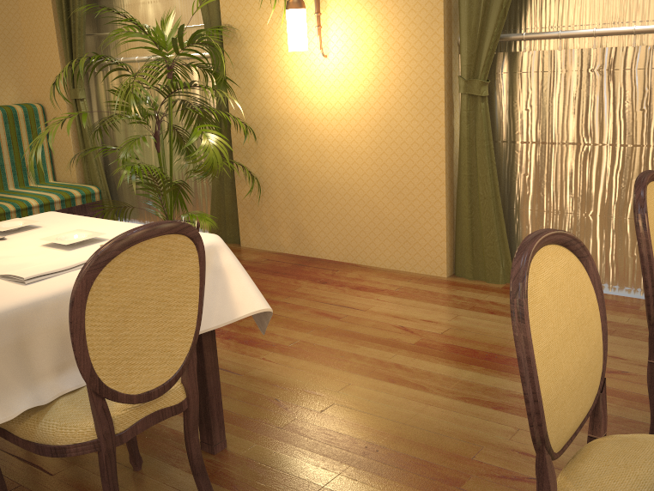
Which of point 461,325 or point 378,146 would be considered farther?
point 378,146

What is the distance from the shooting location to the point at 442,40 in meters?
4.13

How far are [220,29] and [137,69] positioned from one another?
4.81 ft

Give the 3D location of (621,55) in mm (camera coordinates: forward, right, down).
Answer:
(3776, 1444, -931)

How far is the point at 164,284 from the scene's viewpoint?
195 centimetres

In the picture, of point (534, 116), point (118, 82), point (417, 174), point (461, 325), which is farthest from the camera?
point (118, 82)

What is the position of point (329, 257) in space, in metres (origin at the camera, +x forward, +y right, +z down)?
(4.96, 0.01, 0.08)

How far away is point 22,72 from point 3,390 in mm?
5239

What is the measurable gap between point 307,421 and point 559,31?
240 cm

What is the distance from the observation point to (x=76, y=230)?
2.62m

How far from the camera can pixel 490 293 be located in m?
4.13

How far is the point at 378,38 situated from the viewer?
172 inches

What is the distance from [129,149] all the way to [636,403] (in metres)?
3.06

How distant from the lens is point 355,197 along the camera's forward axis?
472 cm

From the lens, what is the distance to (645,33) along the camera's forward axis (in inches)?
145

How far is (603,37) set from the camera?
385 centimetres

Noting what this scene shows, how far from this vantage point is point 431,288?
427 centimetres

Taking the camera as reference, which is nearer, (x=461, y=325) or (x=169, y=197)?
(x=461, y=325)

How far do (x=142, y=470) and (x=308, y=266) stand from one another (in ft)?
7.97

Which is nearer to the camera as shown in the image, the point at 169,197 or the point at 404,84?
the point at 404,84

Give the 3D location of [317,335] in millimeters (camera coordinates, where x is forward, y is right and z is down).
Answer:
(3671, -44, 434)

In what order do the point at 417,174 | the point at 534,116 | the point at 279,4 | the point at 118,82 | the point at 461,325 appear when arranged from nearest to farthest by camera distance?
the point at 461,325 < the point at 534,116 < the point at 417,174 < the point at 279,4 < the point at 118,82

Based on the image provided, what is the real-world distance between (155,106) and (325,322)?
6.55 ft
